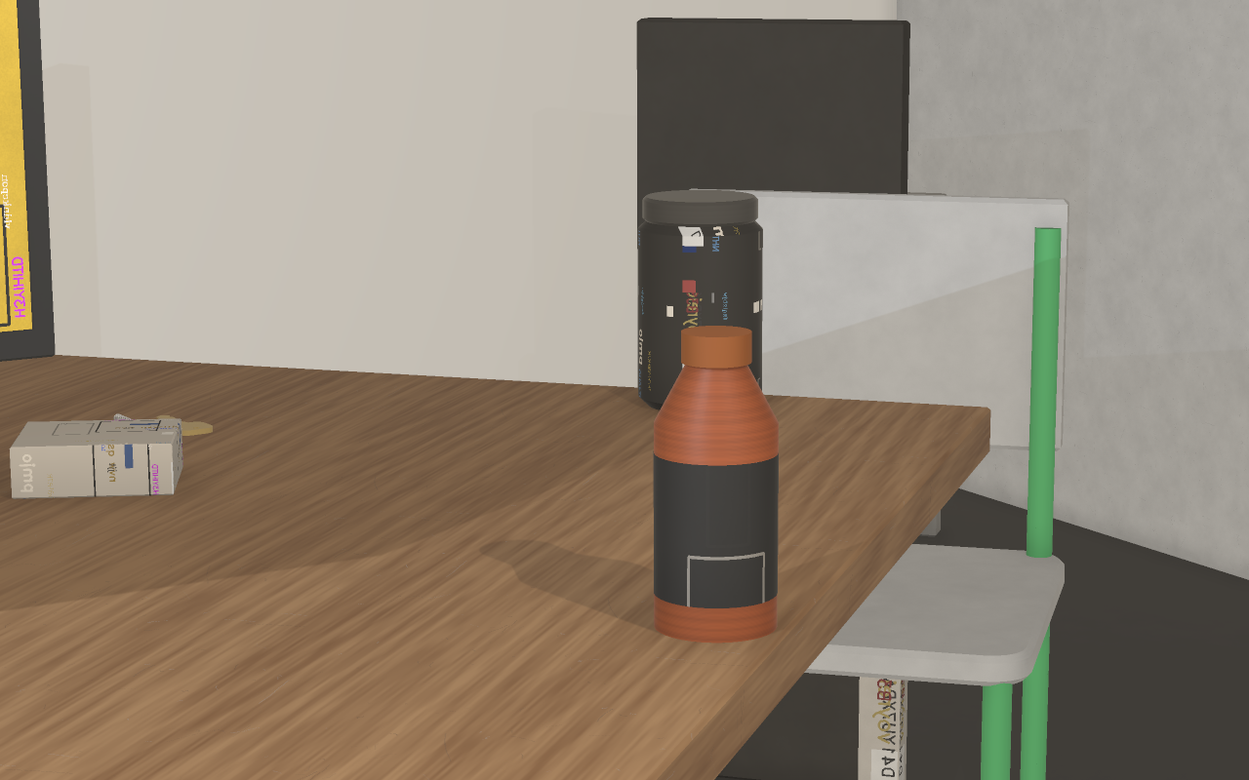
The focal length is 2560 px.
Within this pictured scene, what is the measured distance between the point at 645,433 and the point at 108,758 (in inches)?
23.98

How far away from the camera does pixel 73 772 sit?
3.018 ft

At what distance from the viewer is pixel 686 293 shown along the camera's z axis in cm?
153.6

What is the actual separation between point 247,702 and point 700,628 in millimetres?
197

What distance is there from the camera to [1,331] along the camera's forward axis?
0.996 metres

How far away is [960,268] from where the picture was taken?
9.049 feet

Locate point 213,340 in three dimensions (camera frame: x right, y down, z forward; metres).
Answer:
(-0.729, -0.087, 4.532)

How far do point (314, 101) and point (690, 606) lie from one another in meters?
3.579

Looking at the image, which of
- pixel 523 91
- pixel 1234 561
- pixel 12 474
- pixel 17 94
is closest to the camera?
pixel 17 94

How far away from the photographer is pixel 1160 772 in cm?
346.4

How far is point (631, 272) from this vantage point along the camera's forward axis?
16.225 ft

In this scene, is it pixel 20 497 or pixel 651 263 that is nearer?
pixel 20 497

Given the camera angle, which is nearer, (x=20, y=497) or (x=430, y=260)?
(x=20, y=497)

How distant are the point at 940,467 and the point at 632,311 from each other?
3.549 meters

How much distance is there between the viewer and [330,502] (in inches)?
52.38

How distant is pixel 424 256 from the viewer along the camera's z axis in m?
4.716

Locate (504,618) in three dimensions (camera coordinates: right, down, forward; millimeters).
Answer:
(-52, 100, 1115)
